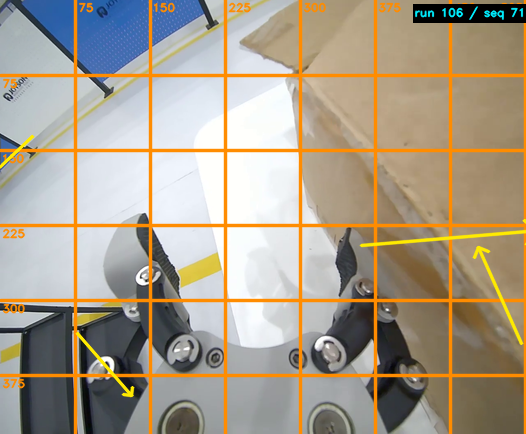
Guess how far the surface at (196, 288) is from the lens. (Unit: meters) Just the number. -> 0.98
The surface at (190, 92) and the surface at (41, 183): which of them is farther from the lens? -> surface at (41, 183)
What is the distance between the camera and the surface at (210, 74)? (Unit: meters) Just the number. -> 1.63
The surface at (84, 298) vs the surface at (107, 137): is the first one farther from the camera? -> No.
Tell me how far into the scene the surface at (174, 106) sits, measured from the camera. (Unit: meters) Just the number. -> 1.63
